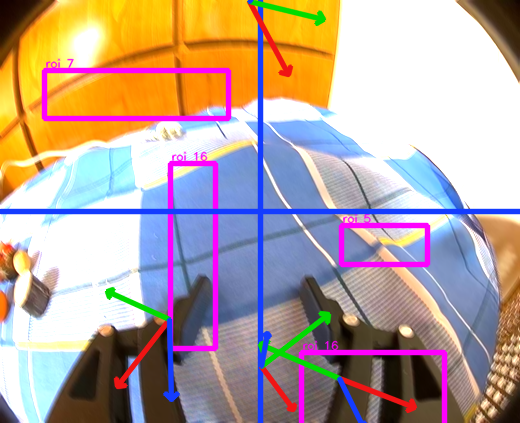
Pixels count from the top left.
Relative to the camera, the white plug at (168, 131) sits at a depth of twenty-five centimetres.
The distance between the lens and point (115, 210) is sixteen centimetres.
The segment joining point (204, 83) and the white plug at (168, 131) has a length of seventeen centimetres.
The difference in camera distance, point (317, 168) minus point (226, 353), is nine centimetres.
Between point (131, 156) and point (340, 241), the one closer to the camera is point (340, 241).
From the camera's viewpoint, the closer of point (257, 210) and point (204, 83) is point (257, 210).
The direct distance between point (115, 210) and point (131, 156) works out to eight centimetres.
